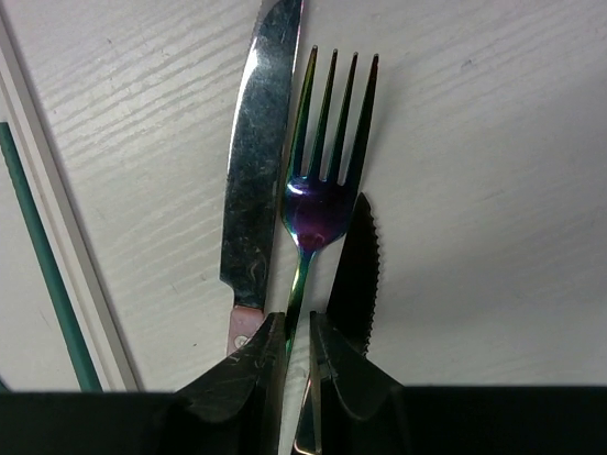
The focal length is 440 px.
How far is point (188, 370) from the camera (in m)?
0.168
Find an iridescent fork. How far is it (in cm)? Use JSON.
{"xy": [323, 209], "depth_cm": 13.9}
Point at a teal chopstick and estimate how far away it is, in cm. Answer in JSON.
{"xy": [43, 252], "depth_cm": 16.0}
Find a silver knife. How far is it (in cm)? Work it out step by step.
Location: (256, 164)
Endpoints: (228, 172), (278, 178)
Apparent size = sqrt((278 - 228)^2 + (178 - 172)^2) = 50 px
Real size: about 1.7 cm
Depth = focal length * real size / apparent size = 440 * 1.7 / 50 = 15.0 cm
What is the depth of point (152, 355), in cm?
16.8
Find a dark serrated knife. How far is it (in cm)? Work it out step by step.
Location: (357, 275)
Endpoints: (336, 269), (379, 276)
Apparent size = sqrt((379 - 336)^2 + (276 - 269)^2) = 44 px
Real size: about 1.4 cm
Depth = focal length * real size / apparent size = 440 * 1.4 / 44 = 14.0 cm
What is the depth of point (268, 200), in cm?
14.2
